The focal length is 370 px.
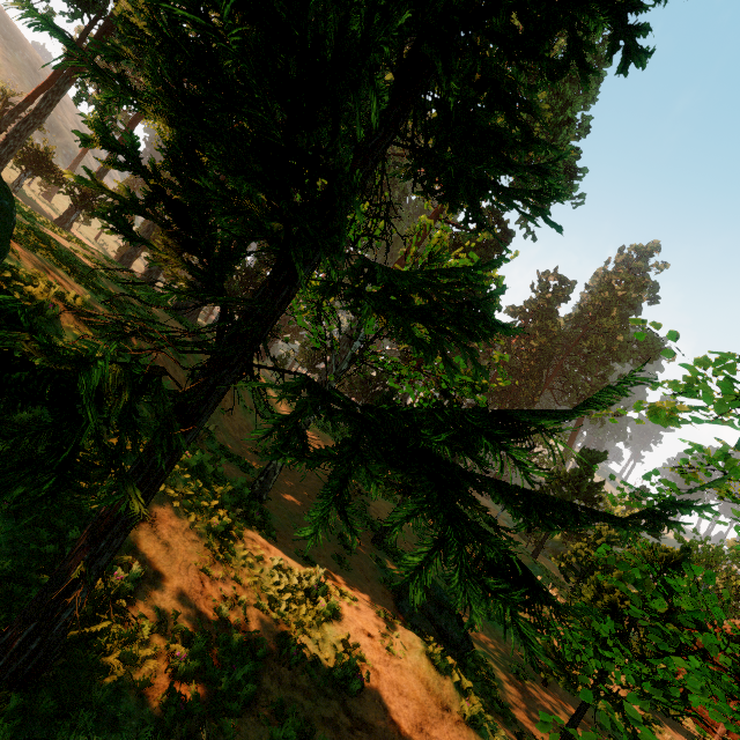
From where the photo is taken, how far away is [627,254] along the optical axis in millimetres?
70250

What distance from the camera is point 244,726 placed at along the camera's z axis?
5.26 metres

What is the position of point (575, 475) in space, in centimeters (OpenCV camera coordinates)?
(1789, 922, 3225)

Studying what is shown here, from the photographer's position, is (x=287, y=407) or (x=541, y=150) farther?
(x=287, y=407)

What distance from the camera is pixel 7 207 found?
6227 mm

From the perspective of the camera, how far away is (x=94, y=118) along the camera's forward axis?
488cm

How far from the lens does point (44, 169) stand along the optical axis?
3447 cm

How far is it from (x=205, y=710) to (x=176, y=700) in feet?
1.66

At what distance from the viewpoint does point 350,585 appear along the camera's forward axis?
1081cm

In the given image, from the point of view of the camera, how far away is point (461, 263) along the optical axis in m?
12.6

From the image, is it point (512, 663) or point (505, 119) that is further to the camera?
point (512, 663)

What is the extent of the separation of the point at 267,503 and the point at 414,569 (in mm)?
12170

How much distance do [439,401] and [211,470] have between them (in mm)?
8745

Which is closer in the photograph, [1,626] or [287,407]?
[1,626]

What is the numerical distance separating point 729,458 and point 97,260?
22240mm

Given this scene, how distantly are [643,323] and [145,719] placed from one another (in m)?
8.77

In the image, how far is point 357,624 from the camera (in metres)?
8.42

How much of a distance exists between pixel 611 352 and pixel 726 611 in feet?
199

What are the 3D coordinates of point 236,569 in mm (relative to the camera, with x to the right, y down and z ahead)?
(-2861, 4272, 7926)

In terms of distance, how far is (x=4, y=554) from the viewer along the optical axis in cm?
520

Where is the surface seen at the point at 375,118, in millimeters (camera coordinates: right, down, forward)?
(25, -1218, 1792)

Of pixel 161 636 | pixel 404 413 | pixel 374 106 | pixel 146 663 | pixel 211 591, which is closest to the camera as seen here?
pixel 374 106

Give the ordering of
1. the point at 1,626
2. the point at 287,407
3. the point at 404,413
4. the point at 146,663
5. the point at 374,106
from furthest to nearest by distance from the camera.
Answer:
the point at 287,407, the point at 146,663, the point at 1,626, the point at 404,413, the point at 374,106
